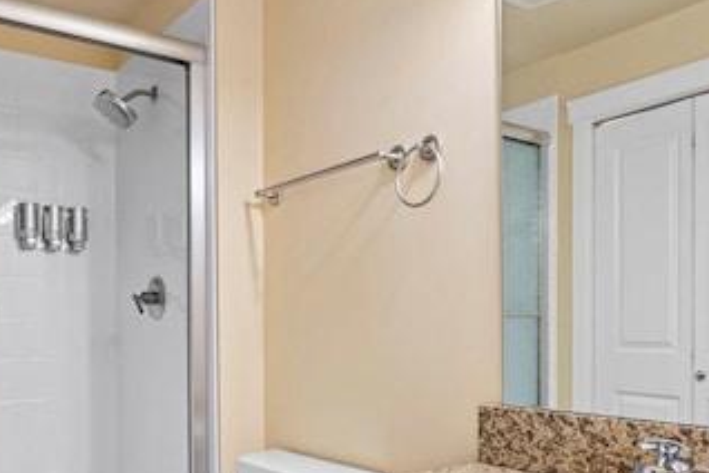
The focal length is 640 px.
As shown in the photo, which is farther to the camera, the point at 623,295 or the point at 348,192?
the point at 348,192

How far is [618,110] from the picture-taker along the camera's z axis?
1341mm

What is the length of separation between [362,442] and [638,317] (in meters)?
0.77

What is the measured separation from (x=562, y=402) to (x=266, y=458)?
2.97ft

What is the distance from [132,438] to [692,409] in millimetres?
2072

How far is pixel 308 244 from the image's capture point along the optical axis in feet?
6.36

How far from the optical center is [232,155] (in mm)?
2100

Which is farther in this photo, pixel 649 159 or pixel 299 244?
pixel 299 244

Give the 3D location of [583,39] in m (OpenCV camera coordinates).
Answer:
(0.43, -0.37, 1.40)

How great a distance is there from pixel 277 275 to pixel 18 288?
118cm

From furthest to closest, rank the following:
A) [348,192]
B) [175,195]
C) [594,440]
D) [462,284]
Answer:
1. [175,195]
2. [348,192]
3. [462,284]
4. [594,440]

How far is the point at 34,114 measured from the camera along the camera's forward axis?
2543 mm

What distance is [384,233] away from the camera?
170 centimetres

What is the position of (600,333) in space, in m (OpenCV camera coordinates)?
(0.46, 0.20, 1.31)

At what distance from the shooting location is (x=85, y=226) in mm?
2624

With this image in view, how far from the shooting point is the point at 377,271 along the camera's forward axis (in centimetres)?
171

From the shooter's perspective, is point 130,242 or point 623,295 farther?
point 130,242

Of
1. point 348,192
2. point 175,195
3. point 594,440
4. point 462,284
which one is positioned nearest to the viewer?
point 594,440

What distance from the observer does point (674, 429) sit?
1137mm

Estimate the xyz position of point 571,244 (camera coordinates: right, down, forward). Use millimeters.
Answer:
(421, 26, 1375)

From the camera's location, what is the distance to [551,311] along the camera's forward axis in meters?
1.38

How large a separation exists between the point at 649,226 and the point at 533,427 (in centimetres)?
43

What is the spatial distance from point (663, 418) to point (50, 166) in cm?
235
